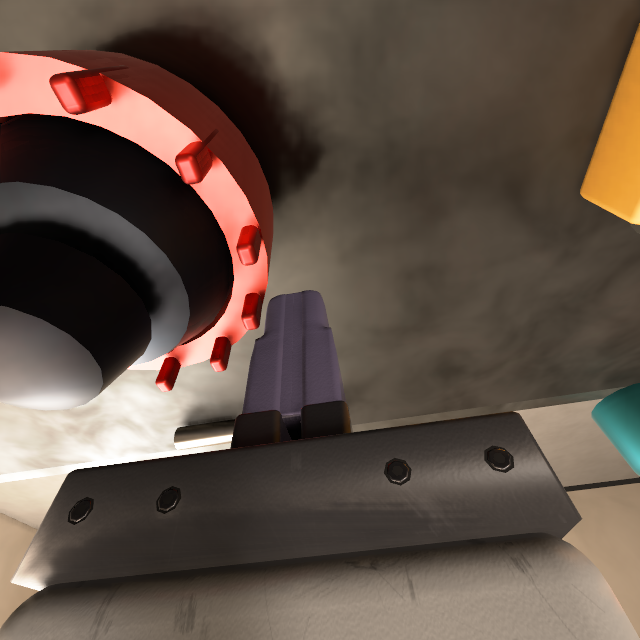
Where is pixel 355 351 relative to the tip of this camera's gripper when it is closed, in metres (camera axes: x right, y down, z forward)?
(0.036, 0.022, 0.136)

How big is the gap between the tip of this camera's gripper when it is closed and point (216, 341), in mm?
42

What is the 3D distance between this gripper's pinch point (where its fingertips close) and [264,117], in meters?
0.107

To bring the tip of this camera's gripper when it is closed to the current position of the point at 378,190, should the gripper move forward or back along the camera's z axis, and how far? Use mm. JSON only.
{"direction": "forward", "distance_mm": 52}

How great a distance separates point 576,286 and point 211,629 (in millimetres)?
285

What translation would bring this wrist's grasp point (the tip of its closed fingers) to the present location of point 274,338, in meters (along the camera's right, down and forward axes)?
(-0.008, 0.002, -0.031)

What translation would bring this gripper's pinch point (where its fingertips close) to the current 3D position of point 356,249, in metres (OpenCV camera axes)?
(0.030, -0.049, 0.075)

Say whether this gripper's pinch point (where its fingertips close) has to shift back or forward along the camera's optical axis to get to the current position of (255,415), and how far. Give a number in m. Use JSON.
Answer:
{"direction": "back", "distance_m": 0.052}

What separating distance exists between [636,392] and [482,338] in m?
0.189

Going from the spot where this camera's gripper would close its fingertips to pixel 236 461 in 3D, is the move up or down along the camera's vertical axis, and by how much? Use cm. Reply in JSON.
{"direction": "down", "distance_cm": 2.4}

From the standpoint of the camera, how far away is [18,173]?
0.083 meters

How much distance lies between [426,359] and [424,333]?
3.2 centimetres

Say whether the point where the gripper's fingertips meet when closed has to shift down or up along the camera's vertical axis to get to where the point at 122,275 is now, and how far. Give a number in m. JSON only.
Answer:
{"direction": "up", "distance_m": 0.017}

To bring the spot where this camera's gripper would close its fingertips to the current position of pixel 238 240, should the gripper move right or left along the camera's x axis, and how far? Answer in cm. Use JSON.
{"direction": "left", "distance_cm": 2.0}

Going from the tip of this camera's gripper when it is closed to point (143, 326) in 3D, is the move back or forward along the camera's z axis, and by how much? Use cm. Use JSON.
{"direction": "back", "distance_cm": 3.3}

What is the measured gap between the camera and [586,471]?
8.242 ft

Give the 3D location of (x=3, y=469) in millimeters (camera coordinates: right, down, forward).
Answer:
(-347, 164, 355)

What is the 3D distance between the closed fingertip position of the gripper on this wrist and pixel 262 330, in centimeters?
12.1

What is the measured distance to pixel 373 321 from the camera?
24.7cm

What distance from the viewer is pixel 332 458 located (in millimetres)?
62
